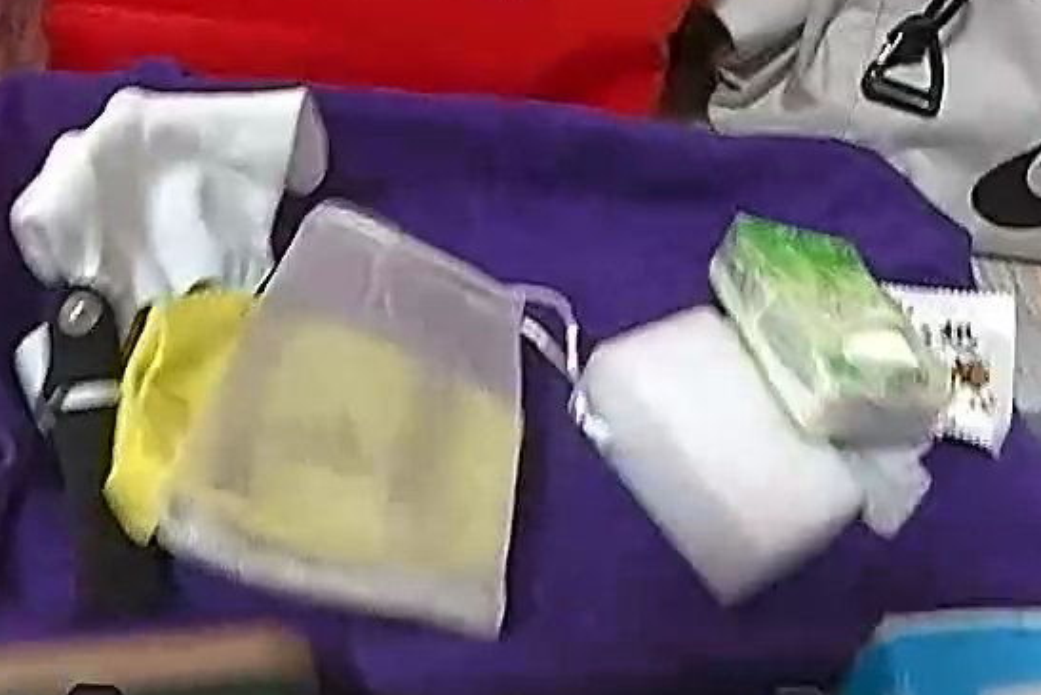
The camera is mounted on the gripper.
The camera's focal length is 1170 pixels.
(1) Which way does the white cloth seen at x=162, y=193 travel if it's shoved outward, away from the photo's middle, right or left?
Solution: left
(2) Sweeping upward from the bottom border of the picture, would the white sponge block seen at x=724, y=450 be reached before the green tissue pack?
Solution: yes
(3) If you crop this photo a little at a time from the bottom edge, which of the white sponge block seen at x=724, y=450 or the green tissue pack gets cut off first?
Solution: the white sponge block
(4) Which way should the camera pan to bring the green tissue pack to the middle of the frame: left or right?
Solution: right
